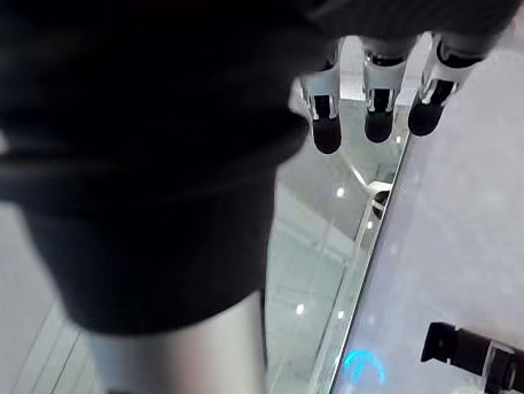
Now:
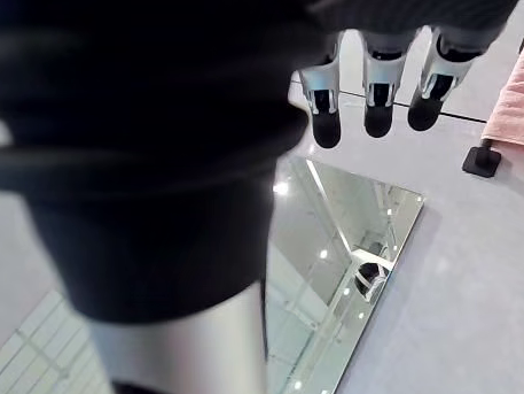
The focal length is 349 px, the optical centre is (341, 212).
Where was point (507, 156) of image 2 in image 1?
hidden
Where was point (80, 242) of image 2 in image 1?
on the gripper
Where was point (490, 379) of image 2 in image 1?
[514, 241]
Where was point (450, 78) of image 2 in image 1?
on the gripper
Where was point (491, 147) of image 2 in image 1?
hidden
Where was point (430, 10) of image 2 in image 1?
on the gripper
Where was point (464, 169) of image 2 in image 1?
hidden
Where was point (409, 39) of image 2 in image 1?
on the gripper
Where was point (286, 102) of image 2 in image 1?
on the gripper
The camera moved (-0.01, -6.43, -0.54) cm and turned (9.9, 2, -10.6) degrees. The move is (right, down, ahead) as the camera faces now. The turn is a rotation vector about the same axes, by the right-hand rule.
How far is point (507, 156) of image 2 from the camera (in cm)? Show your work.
Same point in image 1: hidden, so can't triangulate
Estimated depth ≈ 66.4 cm
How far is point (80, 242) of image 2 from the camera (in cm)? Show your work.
Same point in image 1: it moves with the camera, so can't triangulate
Estimated depth ≈ 4.9 cm
